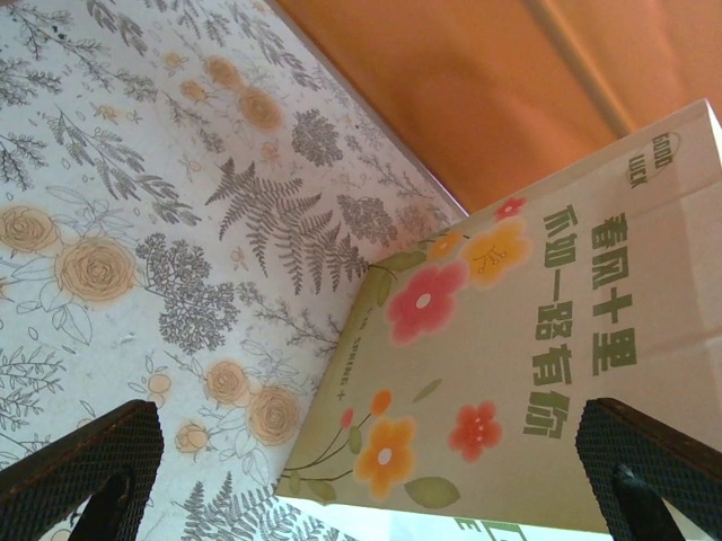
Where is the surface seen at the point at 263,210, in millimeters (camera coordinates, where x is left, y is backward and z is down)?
(78, -350, -47)

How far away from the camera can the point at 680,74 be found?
392 millimetres

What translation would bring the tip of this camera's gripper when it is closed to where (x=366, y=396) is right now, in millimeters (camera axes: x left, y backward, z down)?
(-1, -181, 47)

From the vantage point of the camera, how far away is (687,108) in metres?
0.223

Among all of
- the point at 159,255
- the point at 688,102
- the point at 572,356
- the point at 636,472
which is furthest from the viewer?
the point at 688,102

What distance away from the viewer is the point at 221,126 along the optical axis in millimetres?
348

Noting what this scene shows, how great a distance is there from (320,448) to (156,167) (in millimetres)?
220

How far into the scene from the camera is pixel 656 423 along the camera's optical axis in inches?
2.98

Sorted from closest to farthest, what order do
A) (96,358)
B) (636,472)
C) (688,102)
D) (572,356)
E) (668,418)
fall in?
(636,472) < (668,418) < (572,356) < (96,358) < (688,102)

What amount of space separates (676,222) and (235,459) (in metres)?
0.272

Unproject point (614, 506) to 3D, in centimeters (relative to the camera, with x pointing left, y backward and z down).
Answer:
(-4.8, -8.2, 4.5)

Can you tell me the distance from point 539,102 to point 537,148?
5.4 centimetres

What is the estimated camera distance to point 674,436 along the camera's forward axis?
7.1 cm

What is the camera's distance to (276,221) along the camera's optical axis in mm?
355

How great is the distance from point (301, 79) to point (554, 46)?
0.241 metres

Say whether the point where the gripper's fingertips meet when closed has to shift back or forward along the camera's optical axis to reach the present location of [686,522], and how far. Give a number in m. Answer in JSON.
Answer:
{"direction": "forward", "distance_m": 0.028}

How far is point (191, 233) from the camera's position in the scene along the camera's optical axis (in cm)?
30.5

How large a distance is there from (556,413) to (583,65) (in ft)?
1.211

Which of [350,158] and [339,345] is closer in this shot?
[339,345]

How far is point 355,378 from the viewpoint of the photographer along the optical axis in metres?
0.299

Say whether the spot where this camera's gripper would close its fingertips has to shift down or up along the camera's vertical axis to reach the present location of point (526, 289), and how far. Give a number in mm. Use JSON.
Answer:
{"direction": "up", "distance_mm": 23}

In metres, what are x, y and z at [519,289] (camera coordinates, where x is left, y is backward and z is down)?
(-0.085, -0.236, 0.011)

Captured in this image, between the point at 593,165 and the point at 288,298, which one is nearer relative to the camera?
the point at 593,165

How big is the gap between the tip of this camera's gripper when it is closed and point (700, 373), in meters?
0.118

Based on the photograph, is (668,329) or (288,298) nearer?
(668,329)

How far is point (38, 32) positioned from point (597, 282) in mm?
361

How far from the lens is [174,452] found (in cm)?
25.7
